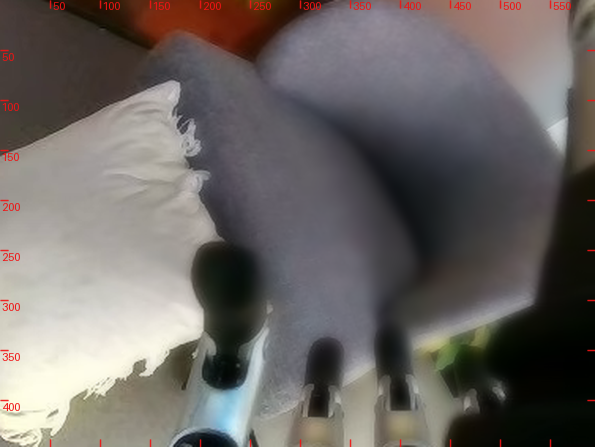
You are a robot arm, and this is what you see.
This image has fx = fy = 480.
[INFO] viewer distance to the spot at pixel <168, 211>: 66.2cm.
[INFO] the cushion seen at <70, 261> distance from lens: 64.5cm.
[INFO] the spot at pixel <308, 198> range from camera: 81.0cm.
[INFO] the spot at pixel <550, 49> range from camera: 124.2cm.
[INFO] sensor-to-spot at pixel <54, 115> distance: 107.4cm.
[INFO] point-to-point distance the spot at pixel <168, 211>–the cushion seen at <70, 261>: 13.0cm.
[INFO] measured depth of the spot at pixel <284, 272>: 69.5cm.
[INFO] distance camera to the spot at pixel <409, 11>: 99.7cm.
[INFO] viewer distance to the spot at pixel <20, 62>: 108.8cm.
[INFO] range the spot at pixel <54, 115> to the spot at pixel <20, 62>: 13.1cm.
